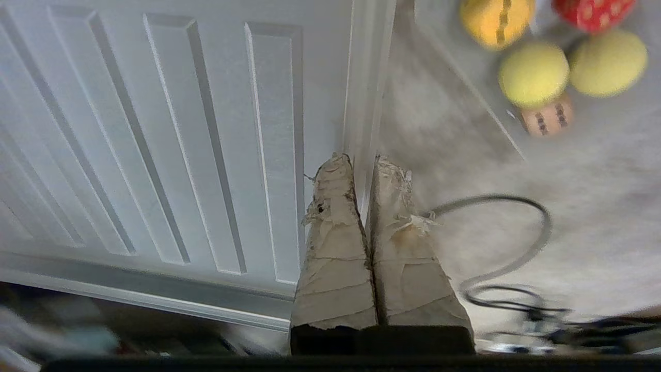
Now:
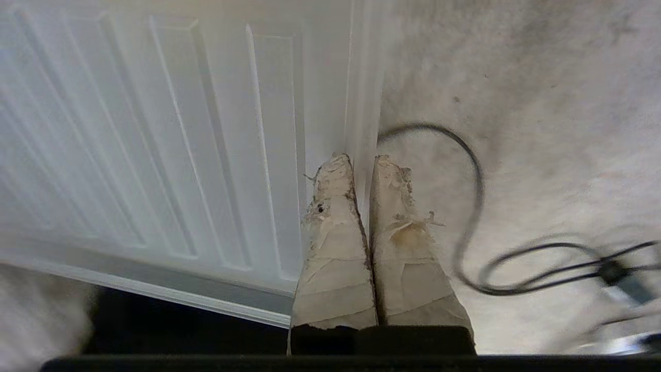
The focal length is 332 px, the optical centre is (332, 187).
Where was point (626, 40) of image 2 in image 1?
out of view
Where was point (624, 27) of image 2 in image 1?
out of view
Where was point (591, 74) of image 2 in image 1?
out of view
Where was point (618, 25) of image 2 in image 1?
out of view
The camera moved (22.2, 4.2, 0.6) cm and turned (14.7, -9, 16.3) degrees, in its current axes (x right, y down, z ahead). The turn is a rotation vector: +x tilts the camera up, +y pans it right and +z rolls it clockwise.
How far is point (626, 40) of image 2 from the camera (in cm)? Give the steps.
Match in image 1: out of view, so can't triangulate
Depth ≈ 37.6 cm
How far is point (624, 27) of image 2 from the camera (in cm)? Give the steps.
Match in image 1: out of view, so can't triangulate
Depth ≈ 36.9 cm
